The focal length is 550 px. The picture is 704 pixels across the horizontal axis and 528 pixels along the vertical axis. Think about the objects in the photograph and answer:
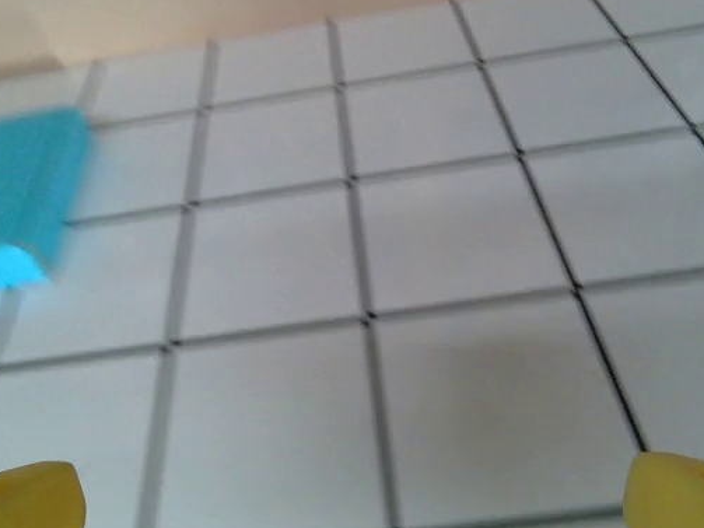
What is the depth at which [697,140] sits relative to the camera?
0.32 m

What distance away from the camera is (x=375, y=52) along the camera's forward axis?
42.1cm

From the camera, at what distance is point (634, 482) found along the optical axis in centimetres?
9.0

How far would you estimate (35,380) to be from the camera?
0.883 feet

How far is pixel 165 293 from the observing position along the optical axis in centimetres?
29.5

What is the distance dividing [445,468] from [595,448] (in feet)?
0.19

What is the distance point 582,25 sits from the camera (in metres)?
0.41

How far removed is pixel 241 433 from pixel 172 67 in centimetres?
32.5

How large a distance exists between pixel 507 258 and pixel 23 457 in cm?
24.9

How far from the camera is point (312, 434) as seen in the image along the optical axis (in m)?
0.23

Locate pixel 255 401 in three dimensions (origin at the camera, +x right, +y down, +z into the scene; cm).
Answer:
(-4.4, 6.2, 24.7)

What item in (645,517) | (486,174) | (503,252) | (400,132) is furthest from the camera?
(400,132)

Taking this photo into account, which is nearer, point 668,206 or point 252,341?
point 252,341

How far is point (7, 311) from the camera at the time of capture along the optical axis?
30.1 centimetres

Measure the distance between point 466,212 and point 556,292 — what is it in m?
0.07

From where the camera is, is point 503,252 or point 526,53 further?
point 526,53

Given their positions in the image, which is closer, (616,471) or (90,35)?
(616,471)

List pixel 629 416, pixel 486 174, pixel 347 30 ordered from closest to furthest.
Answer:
pixel 629 416
pixel 486 174
pixel 347 30

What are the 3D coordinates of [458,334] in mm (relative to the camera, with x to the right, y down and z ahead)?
(49, 33, 258)

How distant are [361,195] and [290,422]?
143 mm

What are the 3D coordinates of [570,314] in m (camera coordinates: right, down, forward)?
(0.101, 0.023, 0.257)

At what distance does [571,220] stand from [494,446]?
133 mm

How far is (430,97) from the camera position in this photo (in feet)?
1.24
